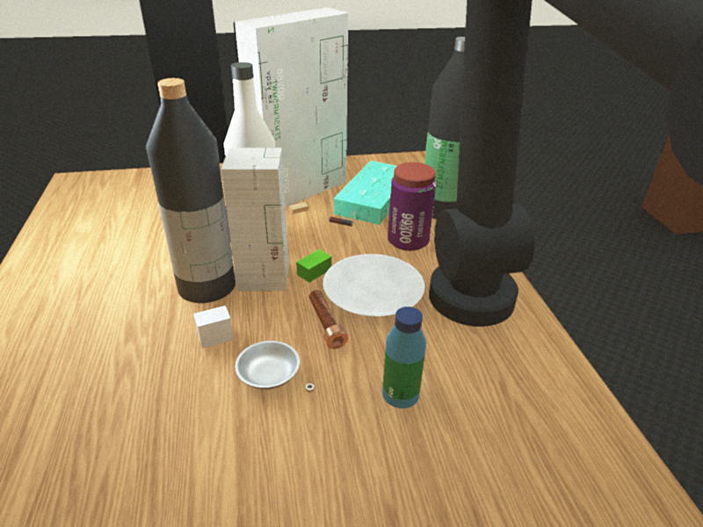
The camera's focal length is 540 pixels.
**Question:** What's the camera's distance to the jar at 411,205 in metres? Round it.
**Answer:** 0.86 meters

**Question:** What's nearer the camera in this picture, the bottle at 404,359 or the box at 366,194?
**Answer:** The bottle

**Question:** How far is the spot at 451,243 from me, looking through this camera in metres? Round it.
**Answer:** 0.72 meters

